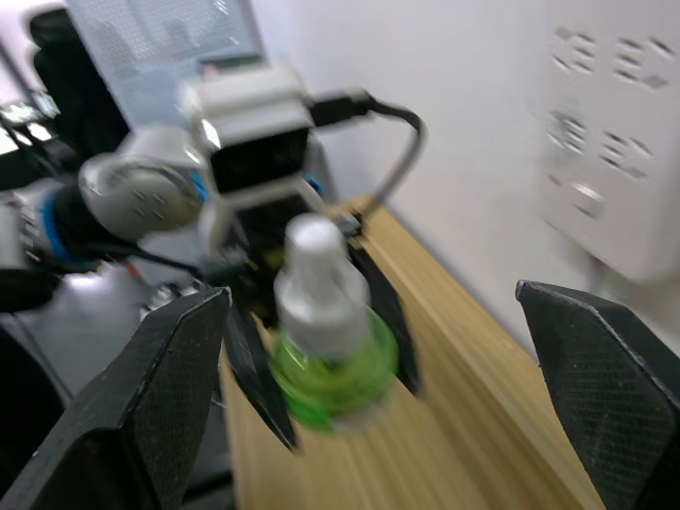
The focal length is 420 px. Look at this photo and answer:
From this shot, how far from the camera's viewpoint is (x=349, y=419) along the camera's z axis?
14.8 centimetres

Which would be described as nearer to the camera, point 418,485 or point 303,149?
point 303,149

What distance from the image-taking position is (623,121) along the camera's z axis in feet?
0.621

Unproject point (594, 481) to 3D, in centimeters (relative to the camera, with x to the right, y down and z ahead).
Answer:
(4.6, 4.0, 7.3)

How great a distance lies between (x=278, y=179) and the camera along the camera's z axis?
0.627ft

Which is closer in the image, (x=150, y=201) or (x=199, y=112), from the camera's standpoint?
(x=199, y=112)

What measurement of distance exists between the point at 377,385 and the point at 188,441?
83 millimetres

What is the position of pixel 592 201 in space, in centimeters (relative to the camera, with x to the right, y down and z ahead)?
(14.1, -2.9, 22.6)

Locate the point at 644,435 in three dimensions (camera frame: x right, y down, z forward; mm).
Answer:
(47, 27, 62)

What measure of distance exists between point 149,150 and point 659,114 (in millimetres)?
277

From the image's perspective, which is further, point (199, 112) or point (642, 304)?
point (642, 304)

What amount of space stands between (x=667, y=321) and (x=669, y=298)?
0.016 meters

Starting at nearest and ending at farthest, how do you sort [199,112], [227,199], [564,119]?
1. [199,112]
2. [227,199]
3. [564,119]

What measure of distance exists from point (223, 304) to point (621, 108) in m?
0.198

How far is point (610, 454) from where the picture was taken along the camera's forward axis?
69 mm

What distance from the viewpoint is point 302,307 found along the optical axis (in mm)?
126

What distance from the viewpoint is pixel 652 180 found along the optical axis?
7.33 inches

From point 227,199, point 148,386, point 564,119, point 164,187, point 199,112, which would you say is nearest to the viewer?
point 148,386

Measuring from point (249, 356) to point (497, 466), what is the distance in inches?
9.97

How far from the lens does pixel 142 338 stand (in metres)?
0.072

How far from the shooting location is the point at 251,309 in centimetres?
18.7

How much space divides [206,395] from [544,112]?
0.236 metres

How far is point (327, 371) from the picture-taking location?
0.142 metres
